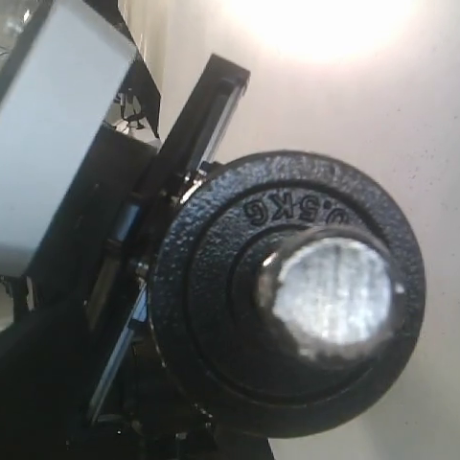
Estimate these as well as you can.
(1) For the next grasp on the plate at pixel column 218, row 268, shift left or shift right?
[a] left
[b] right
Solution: [a] left
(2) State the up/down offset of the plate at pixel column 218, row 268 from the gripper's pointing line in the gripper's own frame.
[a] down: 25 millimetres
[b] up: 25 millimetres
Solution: [b] up: 25 millimetres
